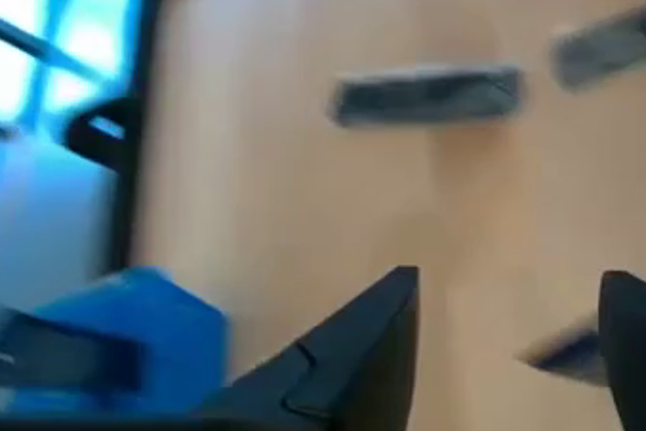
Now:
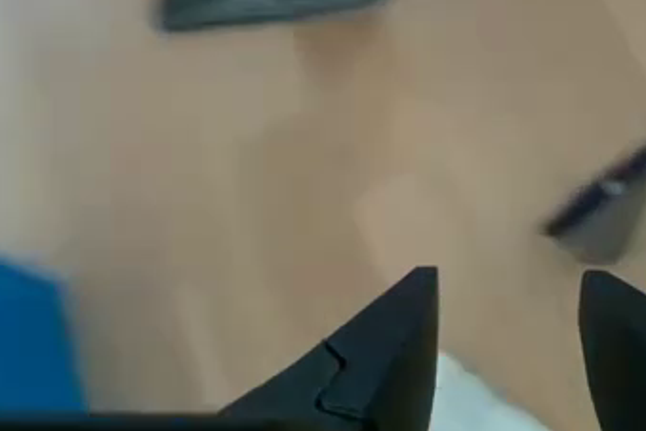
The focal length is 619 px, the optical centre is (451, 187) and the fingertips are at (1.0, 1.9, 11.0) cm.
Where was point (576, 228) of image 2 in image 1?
[577, 366]
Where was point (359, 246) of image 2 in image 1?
[444, 330]
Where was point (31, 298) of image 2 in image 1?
[197, 323]
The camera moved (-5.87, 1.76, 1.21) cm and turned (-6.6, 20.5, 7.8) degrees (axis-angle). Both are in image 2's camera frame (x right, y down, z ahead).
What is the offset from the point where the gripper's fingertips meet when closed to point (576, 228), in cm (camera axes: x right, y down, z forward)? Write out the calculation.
Same point in image 1: (577, 366)
Lens distortion: small
With the camera's turn undone = (577, 366) rotated by (6.6, -20.5, -7.8) degrees = (371, 286)
Parallax in x = 371 − 576 = -205 px
Pixels from centre = 371 − 451 = -80 px
Depth = (focal length × move right − pixels from centre × move ahead) / parallax = (619 × (-5.87) − (-80) × 1.21) / (-205) = (-3633.53 − (-96.8)) / (-205) = -3536.73 / (-205) = 17.3 cm
Right of the camera = (x − centre x) × depth / focal length = (576 − 451) × 17.3 / 619 = 3.5 cm
Down from the camera = (y − centre y) × depth / focal length = (228 − 187) × 17.3 / 619 = 1.1 cm
Offset = (right, down, depth) − fingertips = (3.5, 1.1, 17.3) − (1.0, 1.9, 11.0) = (2.5, -0.8, 6.3) cm
Between the fingers? no
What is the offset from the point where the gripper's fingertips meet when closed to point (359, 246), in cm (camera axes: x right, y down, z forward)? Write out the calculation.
Same point in image 1: (444, 330)
Lens distortion: small
With the camera's turn undone = (444, 330) rotated by (6.6, -20.5, -7.8) degrees = (231, 278)
Parallax in x = 231 − 359 = -128 px
Pixels from centre = 231 − 451 = -220 px
Depth = (focal length × move right − pixels from centre × move ahead) / parallax = (619 × (-5.87) − (-220) × 1.21) / (-128) = (-3633.53 − (-266.2)) / (-128) = -3367.33 / (-128) = 26.3 cm
Right of the camera = (x − centre x) × depth / focal length = (359 − 451) × 26.3 / 619 = -3.9 cm
Down from the camera = (y − centre y) × depth / focal length = (246 − 187) × 26.3 / 619 = 2.5 cm
Offset = (right, down, depth) − fingertips = (-3.9, 2.5, 26.3) − (1.0, 1.9, 11.0) = (-4.9, 0.6, 15.3) cm
Between the fingers? no
